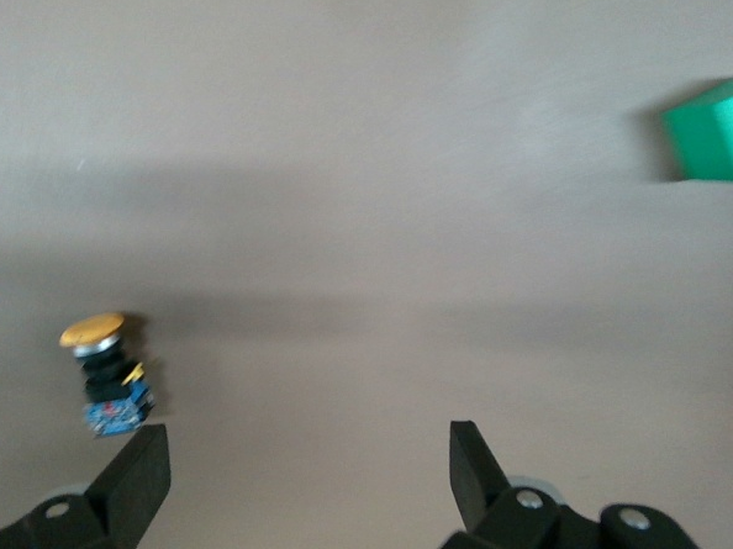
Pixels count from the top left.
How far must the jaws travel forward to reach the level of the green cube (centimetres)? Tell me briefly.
12.3 cm ahead.
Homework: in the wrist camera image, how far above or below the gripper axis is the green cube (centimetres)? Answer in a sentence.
Move 12.2 cm up.
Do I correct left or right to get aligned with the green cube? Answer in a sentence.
Pretty sure it's right.
